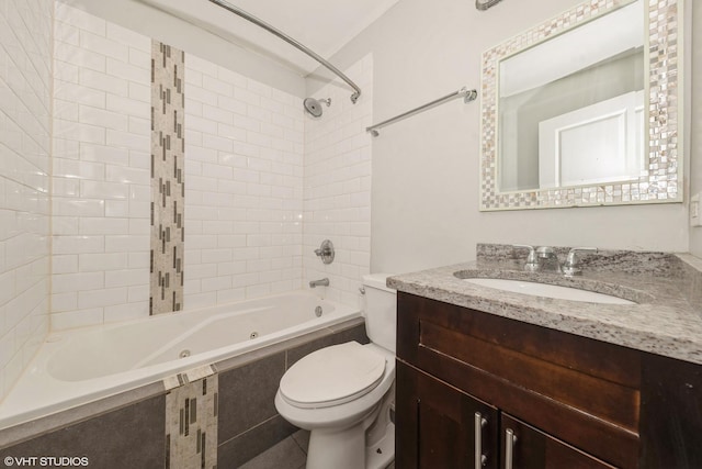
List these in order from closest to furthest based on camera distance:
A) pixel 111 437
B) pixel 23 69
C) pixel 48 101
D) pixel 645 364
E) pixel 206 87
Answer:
pixel 645 364 → pixel 111 437 → pixel 23 69 → pixel 48 101 → pixel 206 87

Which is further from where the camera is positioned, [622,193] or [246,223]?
[246,223]

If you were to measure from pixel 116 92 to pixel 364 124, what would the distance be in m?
1.49

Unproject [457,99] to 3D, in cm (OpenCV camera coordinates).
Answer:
(54, -68, 130)

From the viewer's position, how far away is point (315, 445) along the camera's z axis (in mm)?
1029

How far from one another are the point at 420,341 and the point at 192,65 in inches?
85.6

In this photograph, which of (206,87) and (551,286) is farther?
(206,87)

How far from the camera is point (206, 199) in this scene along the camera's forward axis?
1.82m

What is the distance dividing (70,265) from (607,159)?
249 centimetres

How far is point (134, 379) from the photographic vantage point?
93 centimetres

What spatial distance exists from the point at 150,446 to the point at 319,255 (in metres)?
1.38

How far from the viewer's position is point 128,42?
60.1 inches

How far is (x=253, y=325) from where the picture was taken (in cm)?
193

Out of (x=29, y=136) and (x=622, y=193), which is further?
(x=29, y=136)

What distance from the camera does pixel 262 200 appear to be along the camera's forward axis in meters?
2.10

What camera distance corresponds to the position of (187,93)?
5.67 ft

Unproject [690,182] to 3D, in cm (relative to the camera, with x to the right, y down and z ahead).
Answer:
(102, -15, 77)

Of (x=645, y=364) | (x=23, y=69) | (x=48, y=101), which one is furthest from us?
(x=48, y=101)

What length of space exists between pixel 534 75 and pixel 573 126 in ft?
0.93

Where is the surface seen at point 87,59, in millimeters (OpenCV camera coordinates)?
(-1450, -958, 1416)

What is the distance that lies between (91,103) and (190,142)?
18.9 inches

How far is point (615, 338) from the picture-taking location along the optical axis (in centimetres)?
41

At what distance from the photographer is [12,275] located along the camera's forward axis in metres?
0.92
